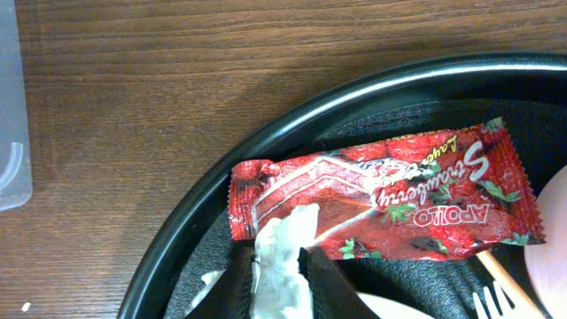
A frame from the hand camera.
Quick one: depth of the spot at pixel x=174, y=186 (centimetres)? Leave out the unit.

15.9

Would the spot at pixel x=465, y=61 be more than 7 centimeters from the camera in this shot? Write 1 for yes and 0 for no.

1

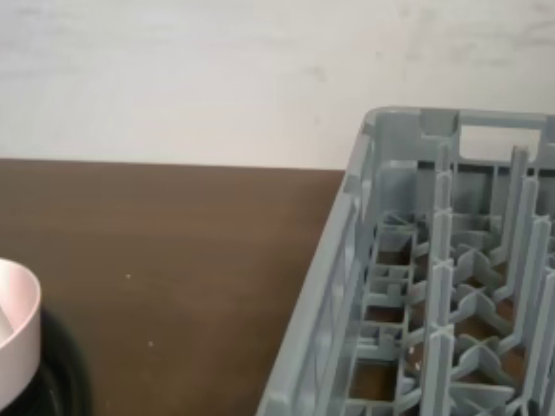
Quick one: depth of the spot at pixel x=311, y=384 (centimetres)? Leave out the unit.

23.6

Would the spot at pixel x=323, y=376 be more than 16 centimeters from the camera in this shot? Write 1 for yes and 0 for no.

1

